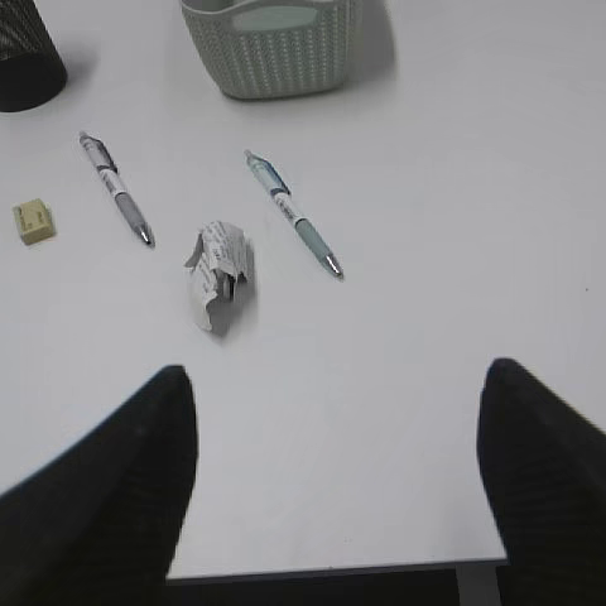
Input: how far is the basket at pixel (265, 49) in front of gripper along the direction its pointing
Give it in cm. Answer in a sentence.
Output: The gripper's remaining advance to be level with the basket at pixel (265, 49) is 42.2 centimeters.
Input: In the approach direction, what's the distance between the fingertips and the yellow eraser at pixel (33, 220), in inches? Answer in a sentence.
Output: To be level with the yellow eraser at pixel (33, 220), the gripper must still advance 13.2 inches.
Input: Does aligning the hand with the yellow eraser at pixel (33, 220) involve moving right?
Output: No
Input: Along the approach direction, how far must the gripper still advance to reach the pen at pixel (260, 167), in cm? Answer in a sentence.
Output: Moving straight along its axis, the tool tip reaches the level of the pen at pixel (260, 167) after 37.5 centimeters.
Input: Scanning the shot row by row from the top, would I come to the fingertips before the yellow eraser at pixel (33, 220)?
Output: No.
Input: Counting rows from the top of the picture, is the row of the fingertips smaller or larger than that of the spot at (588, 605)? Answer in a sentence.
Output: The row number is smaller for the fingertips.
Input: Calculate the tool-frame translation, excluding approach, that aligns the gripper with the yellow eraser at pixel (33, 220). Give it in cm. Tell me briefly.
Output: Move 21.6 centimeters to the left and 7.5 centimeters down.
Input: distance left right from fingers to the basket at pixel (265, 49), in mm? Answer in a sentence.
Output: The sideways correction needed to align the end effector with the basket at pixel (265, 49) is 50 millimeters to the left.
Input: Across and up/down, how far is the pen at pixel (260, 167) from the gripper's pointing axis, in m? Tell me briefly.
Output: Shift 0.054 meters to the left and 0.046 meters down.
